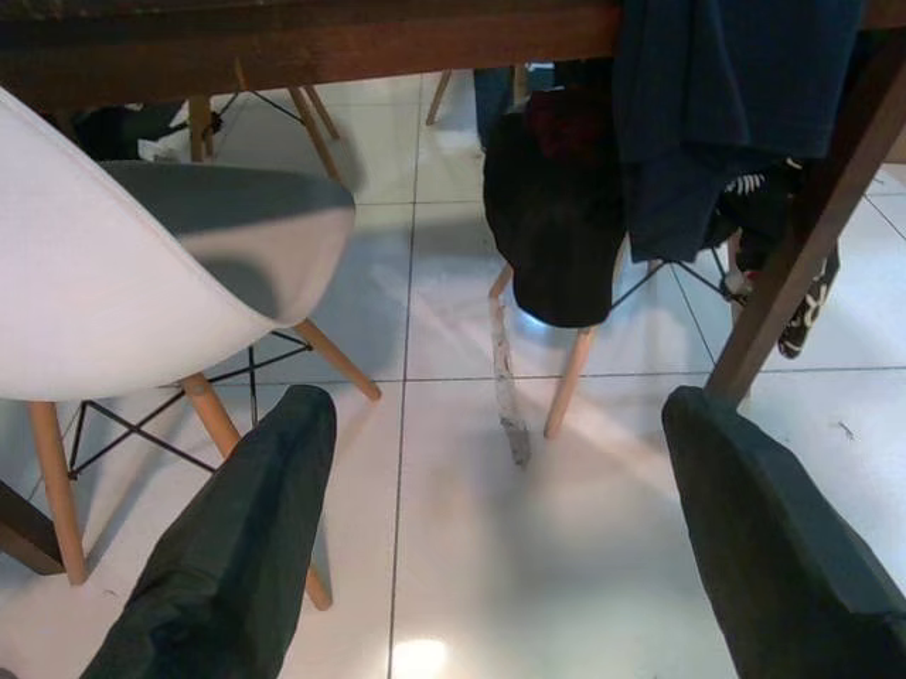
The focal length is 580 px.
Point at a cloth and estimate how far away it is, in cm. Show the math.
Location: (728, 85)
Opposite edges: (617, 130), (831, 130)
Size in pixels = 831 - 617 = 214 px
Actual size: about 14.4 cm
Depth = focal length * actual size / size in pixels = 580 * 14.4 / 214 = 39.0 cm
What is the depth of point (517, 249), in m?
0.71
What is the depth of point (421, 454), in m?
0.89
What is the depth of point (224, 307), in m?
0.38
